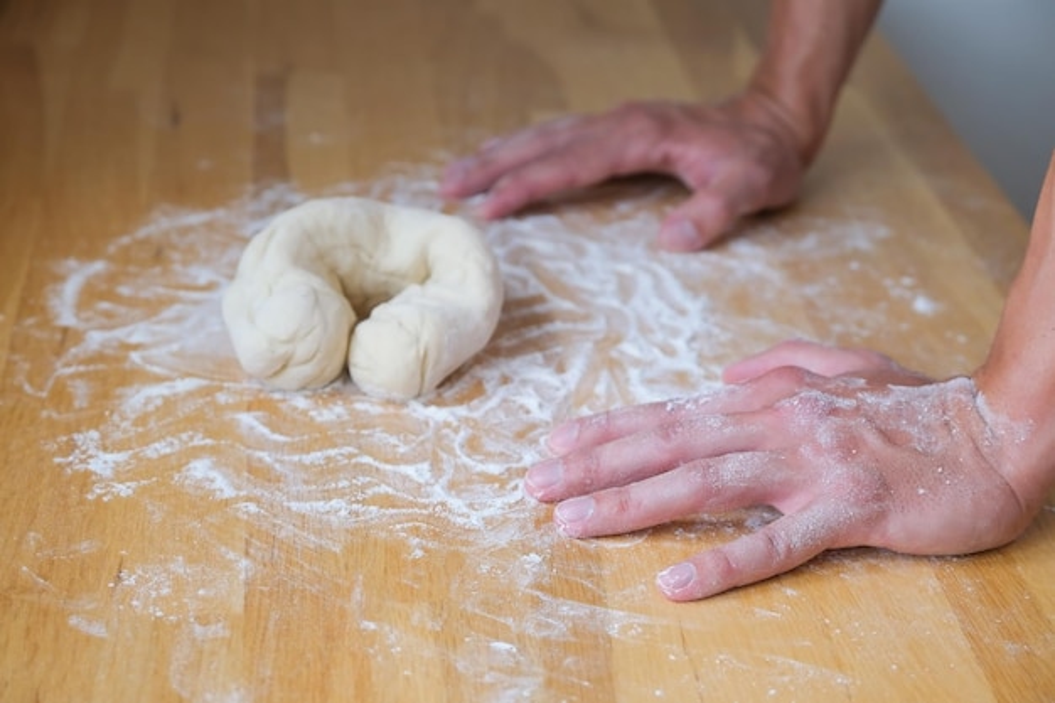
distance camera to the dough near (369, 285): 94.6 centimetres
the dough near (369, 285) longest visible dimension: 12.0 centimetres
